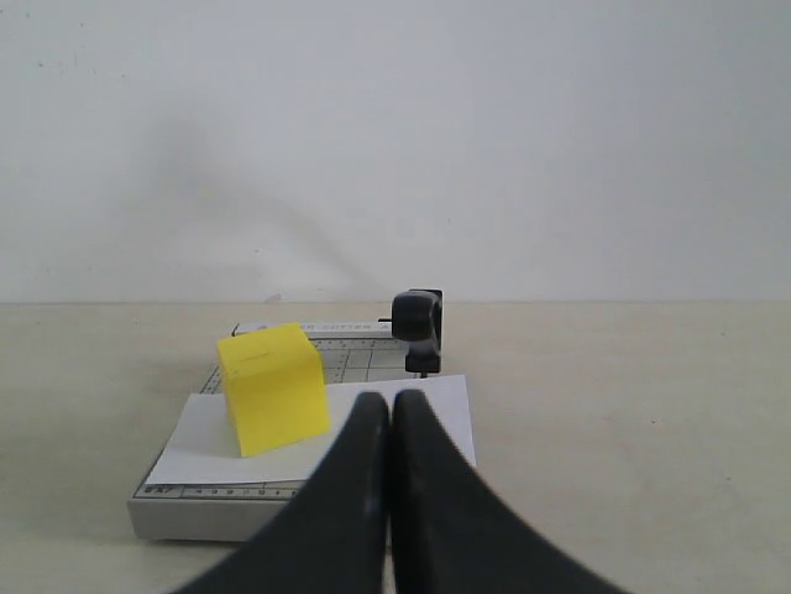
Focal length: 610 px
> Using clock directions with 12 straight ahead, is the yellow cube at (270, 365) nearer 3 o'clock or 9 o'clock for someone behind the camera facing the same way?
9 o'clock
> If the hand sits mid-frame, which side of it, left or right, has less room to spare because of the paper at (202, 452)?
left
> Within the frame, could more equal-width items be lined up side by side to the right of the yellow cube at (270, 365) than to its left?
yes
